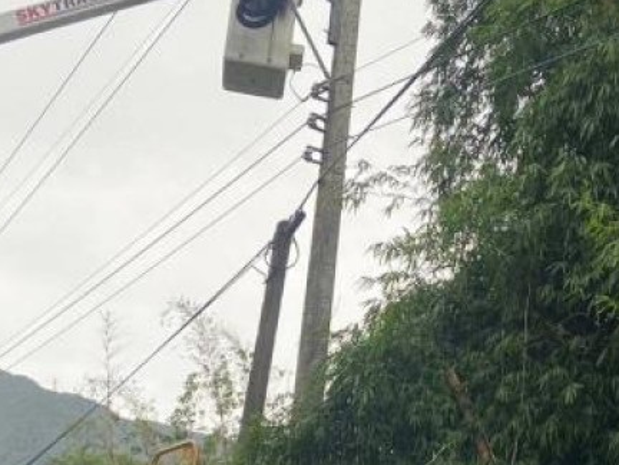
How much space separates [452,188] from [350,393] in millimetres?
2132

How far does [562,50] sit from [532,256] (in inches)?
70.7

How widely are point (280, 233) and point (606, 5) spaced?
3711 mm

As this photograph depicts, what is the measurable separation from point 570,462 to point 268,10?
14.2ft

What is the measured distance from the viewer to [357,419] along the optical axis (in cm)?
1039

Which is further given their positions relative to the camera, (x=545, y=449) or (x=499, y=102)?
(x=499, y=102)

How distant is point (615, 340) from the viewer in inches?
363

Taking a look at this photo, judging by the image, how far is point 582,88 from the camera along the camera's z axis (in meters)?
9.98

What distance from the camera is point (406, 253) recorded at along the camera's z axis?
1081cm

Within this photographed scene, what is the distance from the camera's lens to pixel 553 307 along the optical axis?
10.2m

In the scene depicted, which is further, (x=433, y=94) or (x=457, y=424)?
(x=433, y=94)

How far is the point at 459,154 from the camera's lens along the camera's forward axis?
11.7m

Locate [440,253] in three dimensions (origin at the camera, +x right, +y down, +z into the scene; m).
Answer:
(1.07, 0.17, 10.65)

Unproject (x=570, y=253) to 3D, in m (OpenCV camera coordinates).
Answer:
(1.99, 0.16, 9.96)

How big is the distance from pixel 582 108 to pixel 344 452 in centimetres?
330

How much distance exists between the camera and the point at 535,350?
9981 mm

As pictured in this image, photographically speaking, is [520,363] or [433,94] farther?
[433,94]

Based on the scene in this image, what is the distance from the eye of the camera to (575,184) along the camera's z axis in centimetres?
981

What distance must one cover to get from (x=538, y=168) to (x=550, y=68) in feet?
3.56

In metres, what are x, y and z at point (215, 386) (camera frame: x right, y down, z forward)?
(-1.27, 2.09, 17.81)

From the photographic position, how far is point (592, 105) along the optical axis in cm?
992
